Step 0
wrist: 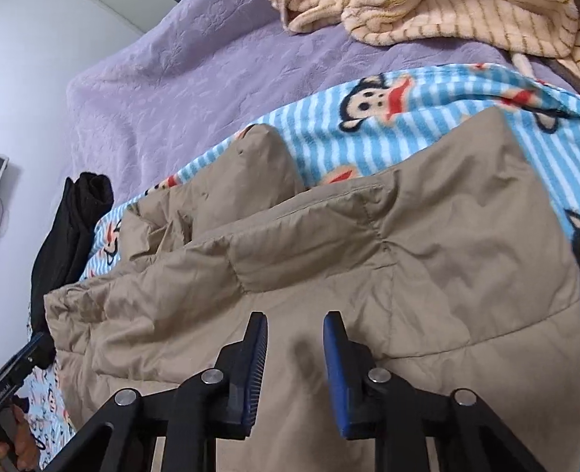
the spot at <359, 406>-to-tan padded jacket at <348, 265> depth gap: 0.09 metres.
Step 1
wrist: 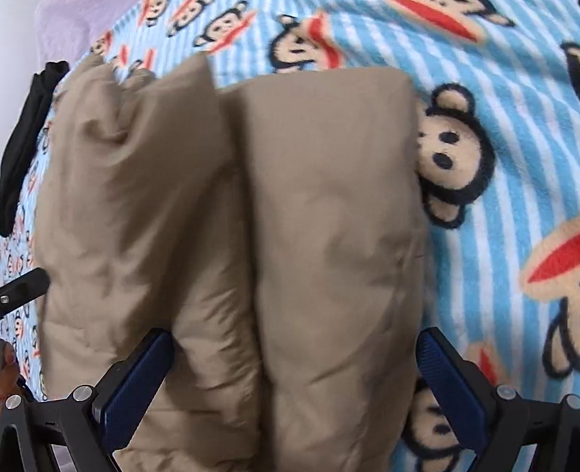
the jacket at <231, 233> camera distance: 0.10 metres.
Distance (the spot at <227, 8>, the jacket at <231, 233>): 0.30 metres.
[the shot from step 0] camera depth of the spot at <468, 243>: 0.12 metres.
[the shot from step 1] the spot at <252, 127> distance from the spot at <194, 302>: 0.07 metres.
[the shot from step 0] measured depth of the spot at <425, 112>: 0.20 metres.
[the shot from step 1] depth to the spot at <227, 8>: 0.25 metres.
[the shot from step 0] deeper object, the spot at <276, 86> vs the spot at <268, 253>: The spot at <276, 86>.
